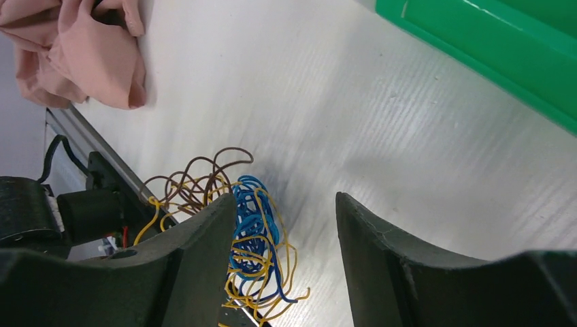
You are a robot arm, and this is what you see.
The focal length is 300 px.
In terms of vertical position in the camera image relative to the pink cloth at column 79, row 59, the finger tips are further down.
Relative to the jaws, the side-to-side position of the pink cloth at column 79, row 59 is 21.0 centimetres to the left.
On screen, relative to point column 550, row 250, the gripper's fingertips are higher.
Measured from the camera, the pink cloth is 29.7 centimetres away.
